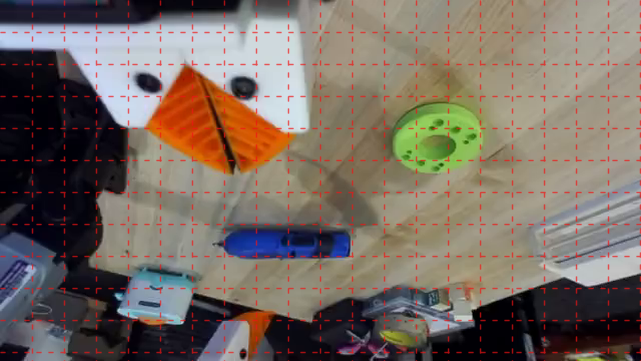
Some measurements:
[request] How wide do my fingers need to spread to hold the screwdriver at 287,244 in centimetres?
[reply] 4 centimetres
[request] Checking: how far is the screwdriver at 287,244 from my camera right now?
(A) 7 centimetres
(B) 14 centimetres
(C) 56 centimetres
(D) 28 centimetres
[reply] (C) 56 centimetres
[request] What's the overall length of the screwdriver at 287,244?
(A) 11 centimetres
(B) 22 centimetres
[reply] (B) 22 centimetres
